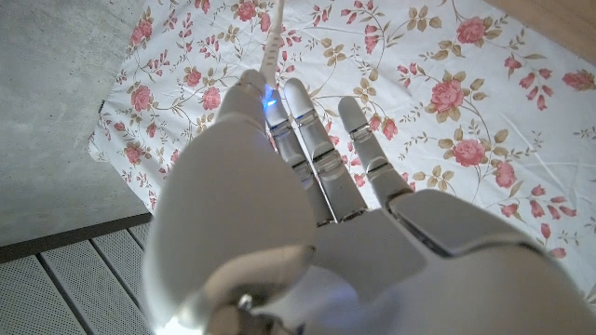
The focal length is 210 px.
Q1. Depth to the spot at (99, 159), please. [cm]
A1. 75.6cm

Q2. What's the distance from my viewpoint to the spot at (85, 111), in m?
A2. 0.826m

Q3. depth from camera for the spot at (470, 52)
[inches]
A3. 15.6in

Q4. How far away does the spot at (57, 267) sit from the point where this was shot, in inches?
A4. 38.0in

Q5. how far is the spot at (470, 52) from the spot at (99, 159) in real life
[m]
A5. 1.120m

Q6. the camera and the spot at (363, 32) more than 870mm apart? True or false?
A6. false

